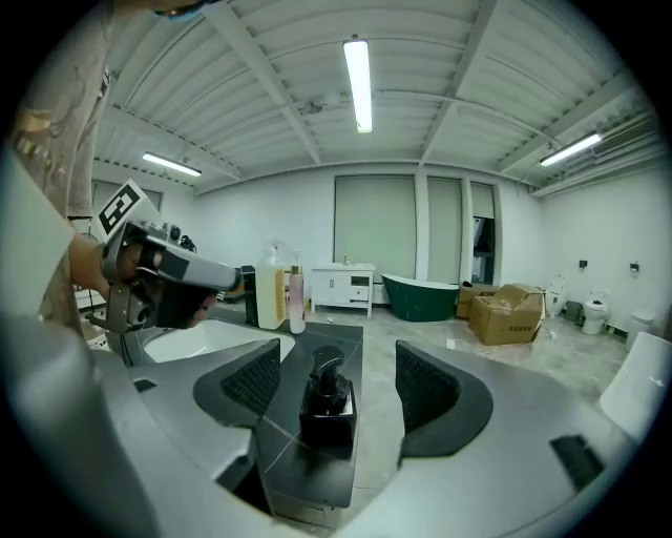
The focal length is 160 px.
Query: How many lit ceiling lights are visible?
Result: Three lights
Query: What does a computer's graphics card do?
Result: A graphics card produces the images that are shown on the screen.
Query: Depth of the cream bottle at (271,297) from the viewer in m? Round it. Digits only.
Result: 0.5
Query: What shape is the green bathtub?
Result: Oval, with curved sides
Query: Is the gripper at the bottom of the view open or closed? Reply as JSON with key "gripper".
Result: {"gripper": "open"}
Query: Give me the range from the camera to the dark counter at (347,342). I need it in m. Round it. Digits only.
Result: 0.4
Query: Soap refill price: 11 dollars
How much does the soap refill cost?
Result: The soap refill costs 11 dollars.
